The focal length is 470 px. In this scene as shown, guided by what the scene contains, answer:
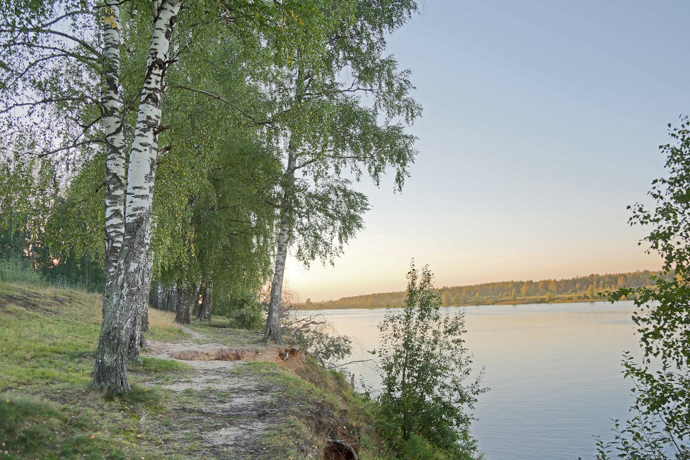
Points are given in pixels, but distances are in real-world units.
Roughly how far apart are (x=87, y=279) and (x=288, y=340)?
103ft

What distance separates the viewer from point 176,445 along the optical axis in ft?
18.9

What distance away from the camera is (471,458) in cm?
1235

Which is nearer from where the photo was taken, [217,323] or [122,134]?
[122,134]

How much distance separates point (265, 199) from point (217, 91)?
3.77 metres

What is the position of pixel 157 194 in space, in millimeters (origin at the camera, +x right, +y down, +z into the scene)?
(-4307, -824, 10852)

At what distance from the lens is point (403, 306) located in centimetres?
1311

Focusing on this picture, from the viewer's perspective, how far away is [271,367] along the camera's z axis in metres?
11.5

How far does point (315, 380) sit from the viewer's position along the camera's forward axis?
14.7m

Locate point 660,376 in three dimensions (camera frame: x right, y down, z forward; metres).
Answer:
(5.13, 2.38, 7.68)

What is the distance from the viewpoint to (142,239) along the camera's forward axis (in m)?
7.30

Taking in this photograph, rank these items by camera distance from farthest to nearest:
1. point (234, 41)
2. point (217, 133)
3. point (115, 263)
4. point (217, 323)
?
point (217, 323)
point (234, 41)
point (217, 133)
point (115, 263)

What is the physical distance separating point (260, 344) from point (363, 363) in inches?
374

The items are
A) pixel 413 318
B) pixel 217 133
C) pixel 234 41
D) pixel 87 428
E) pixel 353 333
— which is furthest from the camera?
pixel 353 333

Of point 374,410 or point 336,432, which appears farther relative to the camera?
point 374,410

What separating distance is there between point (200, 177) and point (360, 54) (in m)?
7.20

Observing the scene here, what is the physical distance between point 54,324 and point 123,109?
7519 millimetres

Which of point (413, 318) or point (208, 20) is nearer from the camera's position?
point (208, 20)

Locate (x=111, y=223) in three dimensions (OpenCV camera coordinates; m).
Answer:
(-3.67, -0.09, 7.43)

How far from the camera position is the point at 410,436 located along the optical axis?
1165 cm

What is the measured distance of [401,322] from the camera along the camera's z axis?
1294 cm

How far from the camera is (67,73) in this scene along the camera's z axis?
10.2m

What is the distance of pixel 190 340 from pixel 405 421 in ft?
26.0
